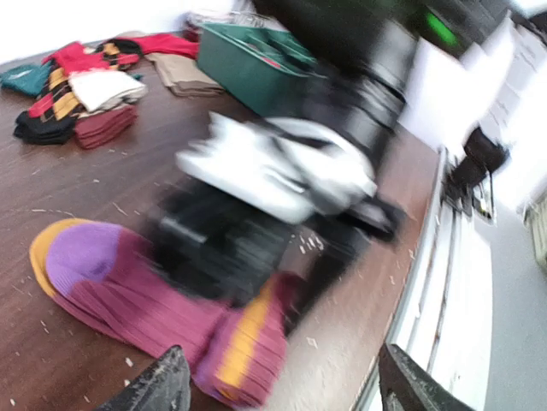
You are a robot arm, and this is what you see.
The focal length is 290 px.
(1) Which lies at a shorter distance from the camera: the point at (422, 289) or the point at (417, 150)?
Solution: the point at (422, 289)
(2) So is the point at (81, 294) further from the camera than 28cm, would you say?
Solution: no
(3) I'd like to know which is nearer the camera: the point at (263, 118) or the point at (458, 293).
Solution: the point at (458, 293)
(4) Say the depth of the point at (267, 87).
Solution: 36.4cm
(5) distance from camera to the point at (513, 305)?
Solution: 30.4cm
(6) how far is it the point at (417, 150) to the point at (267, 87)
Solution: 35.6cm
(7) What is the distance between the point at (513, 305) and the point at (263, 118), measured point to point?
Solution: 45.4cm
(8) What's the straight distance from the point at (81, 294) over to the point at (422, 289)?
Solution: 30.5cm
